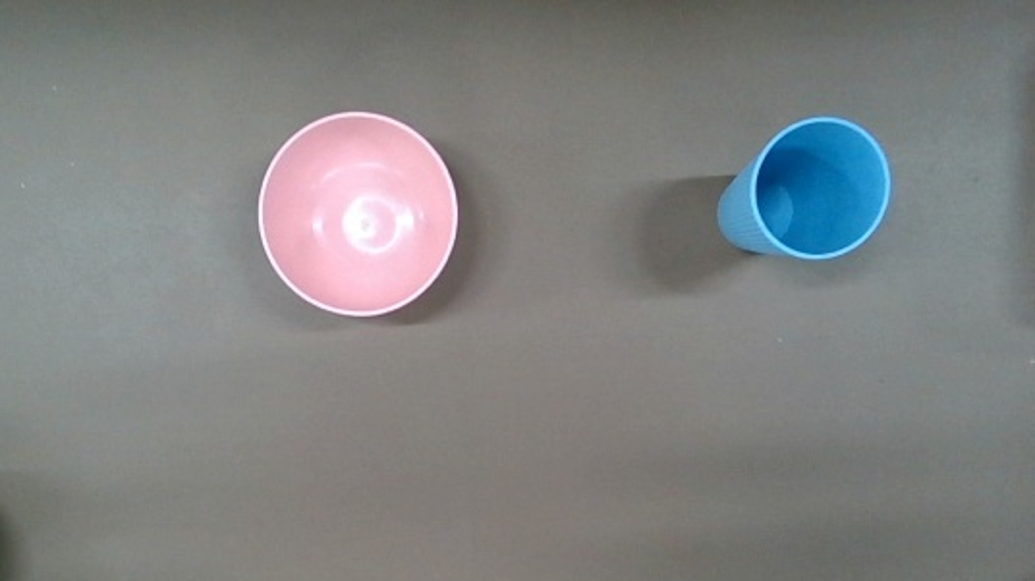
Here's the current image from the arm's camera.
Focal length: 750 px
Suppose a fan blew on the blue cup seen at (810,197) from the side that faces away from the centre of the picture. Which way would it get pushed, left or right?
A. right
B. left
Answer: B
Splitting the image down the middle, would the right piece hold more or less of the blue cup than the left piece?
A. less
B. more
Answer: B
